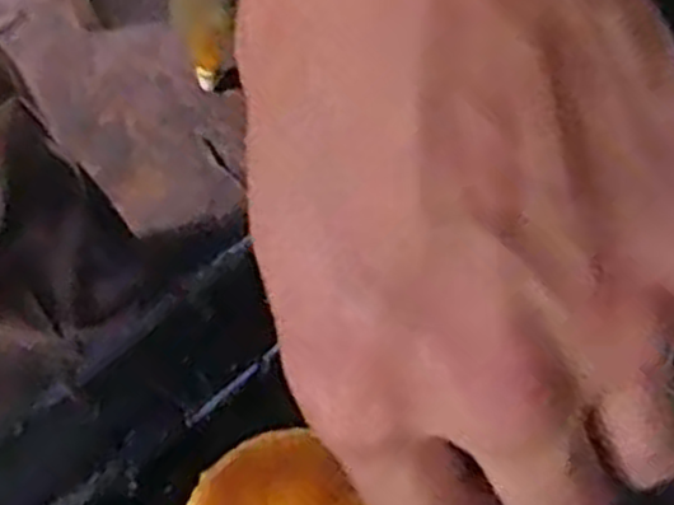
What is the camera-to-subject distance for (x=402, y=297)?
0.147 metres

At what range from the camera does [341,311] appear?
0.150 meters

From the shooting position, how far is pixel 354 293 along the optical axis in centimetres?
14.9

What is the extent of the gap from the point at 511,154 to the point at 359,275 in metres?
0.028

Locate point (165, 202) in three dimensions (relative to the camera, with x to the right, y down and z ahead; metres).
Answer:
(-0.177, -0.051, 1.027)

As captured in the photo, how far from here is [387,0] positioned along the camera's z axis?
0.139 m

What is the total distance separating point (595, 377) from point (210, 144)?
3.046 feet

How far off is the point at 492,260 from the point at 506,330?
1.1cm

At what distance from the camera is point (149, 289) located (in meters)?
0.910

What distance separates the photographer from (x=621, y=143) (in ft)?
0.473

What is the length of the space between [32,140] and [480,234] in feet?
2.077

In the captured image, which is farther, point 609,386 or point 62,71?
point 62,71

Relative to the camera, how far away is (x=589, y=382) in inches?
5.78

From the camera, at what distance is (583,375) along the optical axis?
0.480ft

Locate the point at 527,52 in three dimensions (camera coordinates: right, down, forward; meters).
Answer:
(0.027, -0.028, 0.140)

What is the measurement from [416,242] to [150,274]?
2.592 feet

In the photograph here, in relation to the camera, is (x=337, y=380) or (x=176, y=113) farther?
(x=176, y=113)

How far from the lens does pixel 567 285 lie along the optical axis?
0.471ft

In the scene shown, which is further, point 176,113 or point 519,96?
point 176,113

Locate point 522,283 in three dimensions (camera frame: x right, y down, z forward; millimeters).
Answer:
(27, 4, 144)

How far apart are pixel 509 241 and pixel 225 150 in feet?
3.016
